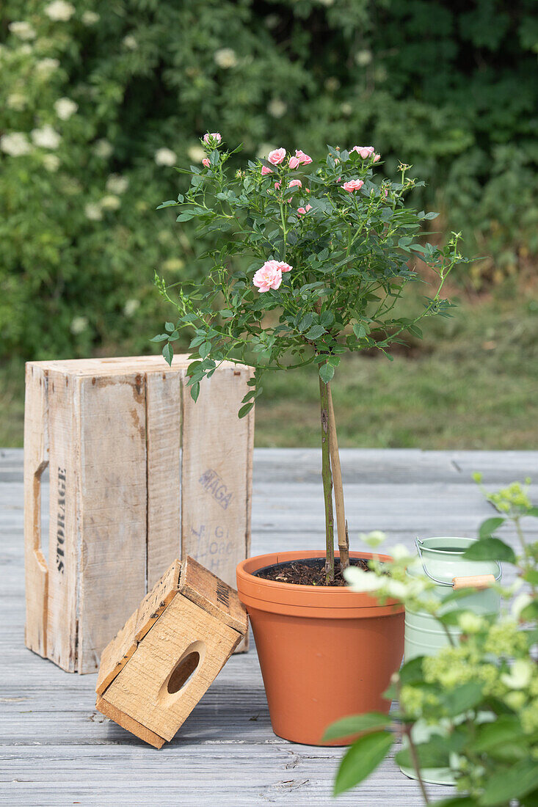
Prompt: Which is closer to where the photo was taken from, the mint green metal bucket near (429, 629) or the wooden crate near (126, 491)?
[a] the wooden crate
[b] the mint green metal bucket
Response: b

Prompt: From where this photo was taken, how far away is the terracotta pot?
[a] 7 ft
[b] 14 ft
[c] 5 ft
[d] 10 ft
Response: c

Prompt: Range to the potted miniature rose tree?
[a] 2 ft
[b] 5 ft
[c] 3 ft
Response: b

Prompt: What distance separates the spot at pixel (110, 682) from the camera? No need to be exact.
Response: 5 ft

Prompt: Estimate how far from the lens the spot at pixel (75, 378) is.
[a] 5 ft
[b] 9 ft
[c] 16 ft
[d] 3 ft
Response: a

